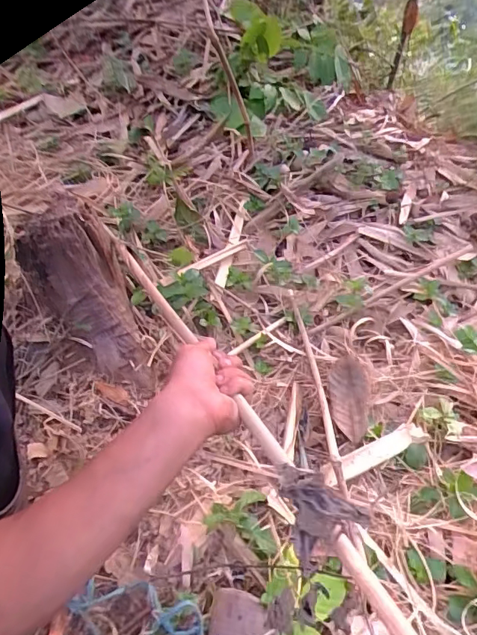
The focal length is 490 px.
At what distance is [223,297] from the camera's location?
3.183ft

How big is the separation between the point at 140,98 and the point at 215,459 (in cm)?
117.4

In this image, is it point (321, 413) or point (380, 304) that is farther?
point (380, 304)

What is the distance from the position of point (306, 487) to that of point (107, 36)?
6.072ft

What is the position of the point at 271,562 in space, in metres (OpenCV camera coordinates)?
(0.043, 0.326, 0.649)

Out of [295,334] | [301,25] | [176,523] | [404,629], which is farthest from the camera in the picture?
[301,25]

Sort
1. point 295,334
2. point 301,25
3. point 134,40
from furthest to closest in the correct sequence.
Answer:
1. point 301,25
2. point 134,40
3. point 295,334

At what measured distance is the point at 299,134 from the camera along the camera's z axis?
1336 mm

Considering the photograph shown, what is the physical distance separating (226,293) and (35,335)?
365 millimetres

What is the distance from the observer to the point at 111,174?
4.054 feet

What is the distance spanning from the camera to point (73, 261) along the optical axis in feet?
2.495

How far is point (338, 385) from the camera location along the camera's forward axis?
0.849 meters

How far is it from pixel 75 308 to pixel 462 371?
0.675 m

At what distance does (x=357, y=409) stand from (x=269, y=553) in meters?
0.273

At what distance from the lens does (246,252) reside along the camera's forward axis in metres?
1.063

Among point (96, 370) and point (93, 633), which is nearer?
point (93, 633)

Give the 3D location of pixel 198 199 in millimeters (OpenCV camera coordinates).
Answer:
(-97, -288, 1184)

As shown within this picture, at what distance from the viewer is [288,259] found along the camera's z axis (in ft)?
3.536

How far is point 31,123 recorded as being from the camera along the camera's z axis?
4.666 feet

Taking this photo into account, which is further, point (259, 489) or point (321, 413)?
point (321, 413)

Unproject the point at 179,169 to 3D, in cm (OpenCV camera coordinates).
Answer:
(-14.8, -37.2, 122.8)

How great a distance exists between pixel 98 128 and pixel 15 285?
721 millimetres

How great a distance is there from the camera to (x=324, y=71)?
166.7cm
